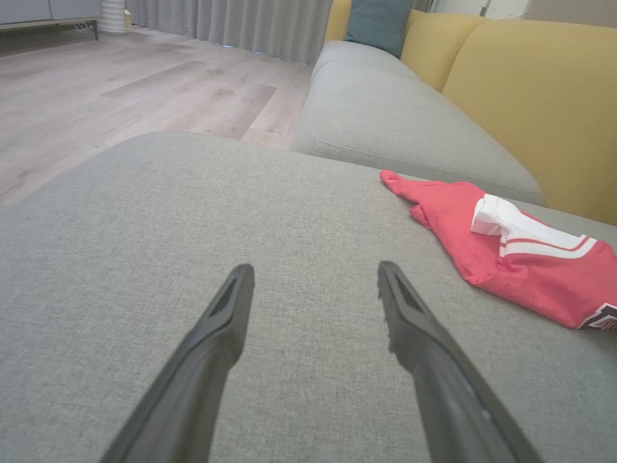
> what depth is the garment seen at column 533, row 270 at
26.7cm.
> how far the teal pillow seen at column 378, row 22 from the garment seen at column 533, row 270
267.3cm.
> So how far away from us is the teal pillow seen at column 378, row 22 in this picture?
238.0cm.
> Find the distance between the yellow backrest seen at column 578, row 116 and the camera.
67.5cm.
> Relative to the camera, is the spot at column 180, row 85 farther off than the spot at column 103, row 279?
Yes.
